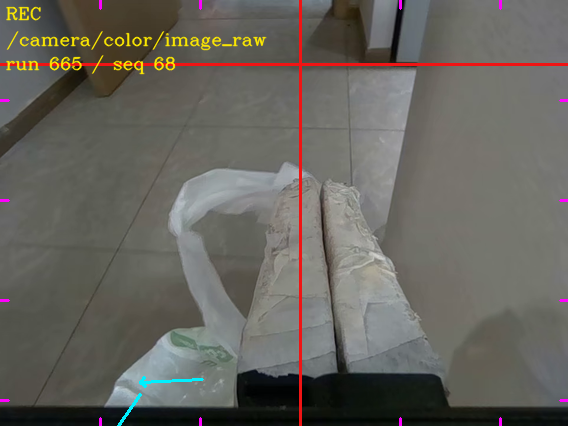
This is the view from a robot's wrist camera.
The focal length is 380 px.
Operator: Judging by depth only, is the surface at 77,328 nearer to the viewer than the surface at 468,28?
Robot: no
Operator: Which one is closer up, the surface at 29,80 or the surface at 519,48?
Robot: the surface at 519,48
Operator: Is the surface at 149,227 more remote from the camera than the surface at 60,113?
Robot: no
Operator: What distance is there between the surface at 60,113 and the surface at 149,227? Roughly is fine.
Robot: about 85 cm
